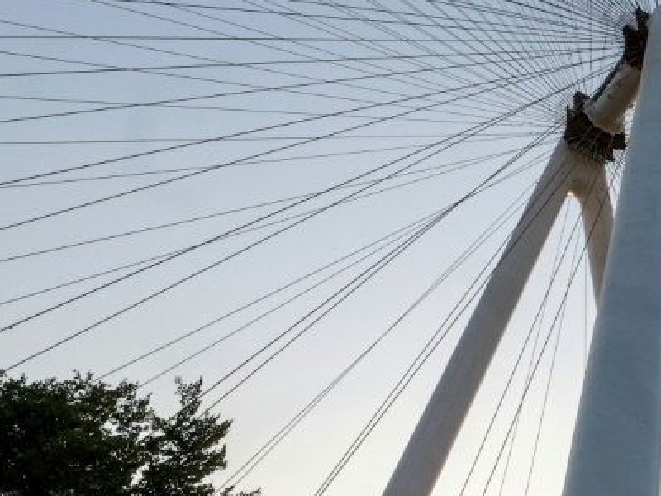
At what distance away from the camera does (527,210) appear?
20.8 m

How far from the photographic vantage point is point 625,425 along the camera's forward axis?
10215 millimetres

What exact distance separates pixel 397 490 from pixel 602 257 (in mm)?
7998

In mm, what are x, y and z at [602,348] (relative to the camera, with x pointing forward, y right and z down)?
(11209, 3314, 1228)

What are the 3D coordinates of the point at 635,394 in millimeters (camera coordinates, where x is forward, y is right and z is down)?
(10557, 3520, 1703)

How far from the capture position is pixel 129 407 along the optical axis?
430 inches

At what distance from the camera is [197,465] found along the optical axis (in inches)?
426

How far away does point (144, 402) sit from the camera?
11011 millimetres

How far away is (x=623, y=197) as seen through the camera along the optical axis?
13524mm

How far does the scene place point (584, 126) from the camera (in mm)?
21985

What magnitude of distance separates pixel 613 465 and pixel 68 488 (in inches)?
218

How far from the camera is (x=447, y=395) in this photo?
59.0 ft

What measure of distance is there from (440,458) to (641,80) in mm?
7981

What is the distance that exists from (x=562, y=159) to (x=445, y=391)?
6.86 meters

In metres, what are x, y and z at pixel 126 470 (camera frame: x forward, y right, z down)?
(10.41, -2.03, 2.29)

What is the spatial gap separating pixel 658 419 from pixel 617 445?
81 centimetres

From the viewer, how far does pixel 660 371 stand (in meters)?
11.0

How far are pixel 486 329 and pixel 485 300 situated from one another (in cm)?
67
